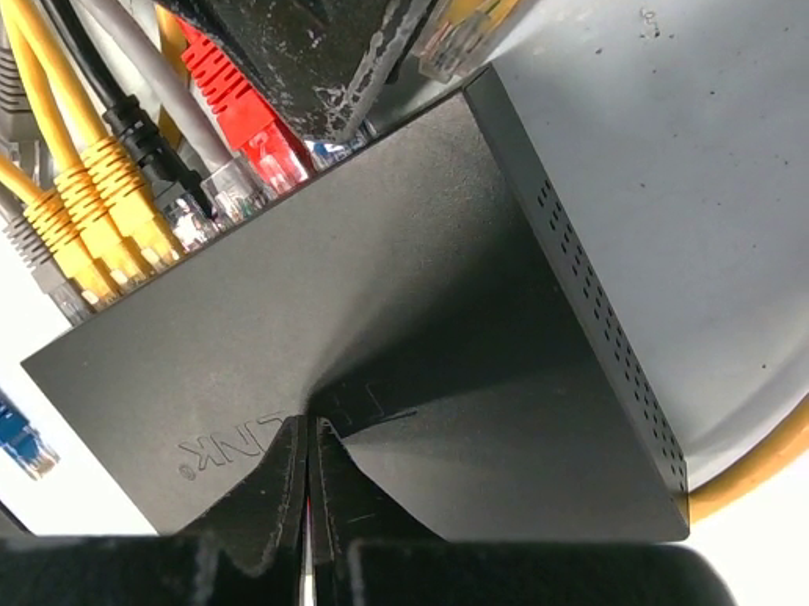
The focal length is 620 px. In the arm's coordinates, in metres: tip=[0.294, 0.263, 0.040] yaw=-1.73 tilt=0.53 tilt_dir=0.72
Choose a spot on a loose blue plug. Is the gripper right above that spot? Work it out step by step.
Loose blue plug: at (10, 425)
Spot straight below the gripper: (323, 410)
Offset right in the picture ≈ -0.159 m
Offset up in the picture ≈ -0.071 m
Picture right, in the arm's axes = (cos(yaw), sin(yaw)) = (cos(-1.73), sin(-1.73)) = (-0.159, -0.987)
Picture up, in the arm's axes = (-sin(yaw), cos(yaw)) = (0.987, -0.159)
Move = offset right × picture right + offset up × picture up = -0.159 × (-0.159, -0.987) + (-0.071) × (0.987, -0.159) = (-0.045, 0.168) m
Target = tip + move = (0.294, 0.263) + (-0.045, 0.168) = (0.249, 0.431) m
Length of the move = √((-0.045)² + 0.168²) = 0.174 m
Lined up (within 0.02 m)? 0.174 ≥ 0.02, so no
